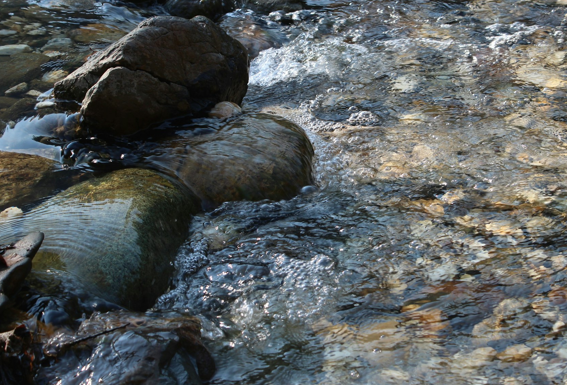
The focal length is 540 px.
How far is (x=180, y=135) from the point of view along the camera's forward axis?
404 cm

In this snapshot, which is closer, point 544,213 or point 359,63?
point 544,213

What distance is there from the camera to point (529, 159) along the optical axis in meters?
3.72

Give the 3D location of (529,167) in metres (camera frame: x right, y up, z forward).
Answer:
(1.69, 0.17, 3.62)

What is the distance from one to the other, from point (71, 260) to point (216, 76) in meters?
2.17

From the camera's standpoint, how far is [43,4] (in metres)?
7.14

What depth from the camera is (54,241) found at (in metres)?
2.84

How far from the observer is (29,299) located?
241cm

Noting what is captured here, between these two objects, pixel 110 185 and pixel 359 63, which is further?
pixel 359 63

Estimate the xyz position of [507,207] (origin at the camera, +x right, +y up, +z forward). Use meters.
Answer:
(1.37, -0.09, 3.24)

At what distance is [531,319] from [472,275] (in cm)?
40

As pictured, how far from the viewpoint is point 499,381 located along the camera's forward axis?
2.11 metres

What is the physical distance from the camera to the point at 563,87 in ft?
15.2

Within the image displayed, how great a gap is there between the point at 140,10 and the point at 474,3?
4330mm

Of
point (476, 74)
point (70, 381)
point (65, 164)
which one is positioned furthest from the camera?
point (476, 74)

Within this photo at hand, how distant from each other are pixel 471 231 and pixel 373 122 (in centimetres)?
176

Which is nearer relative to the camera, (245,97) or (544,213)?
(544,213)

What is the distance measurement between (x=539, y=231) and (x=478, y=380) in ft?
3.90

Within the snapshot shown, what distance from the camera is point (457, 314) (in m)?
2.49

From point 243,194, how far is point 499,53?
134 inches

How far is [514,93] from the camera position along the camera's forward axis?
183 inches

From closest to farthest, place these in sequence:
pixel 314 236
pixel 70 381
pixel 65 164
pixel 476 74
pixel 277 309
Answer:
pixel 70 381 < pixel 277 309 < pixel 314 236 < pixel 65 164 < pixel 476 74

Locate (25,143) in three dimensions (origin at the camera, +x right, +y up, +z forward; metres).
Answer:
(-2.02, 0.38, 4.25)
